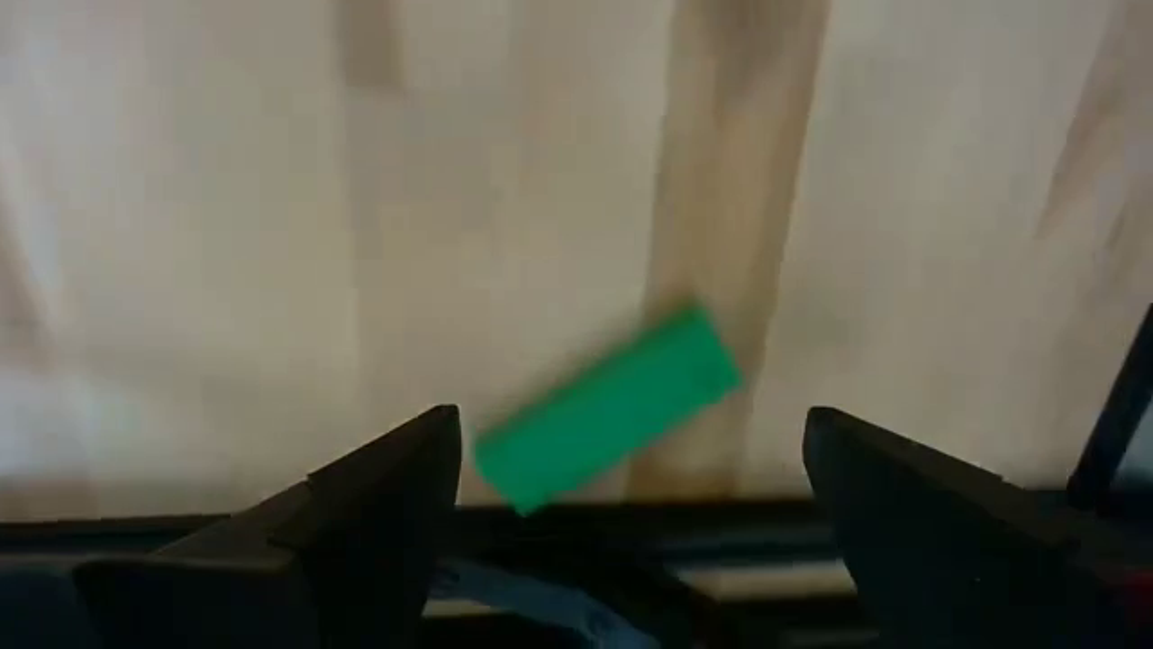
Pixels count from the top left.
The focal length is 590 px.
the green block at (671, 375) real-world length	9 cm.
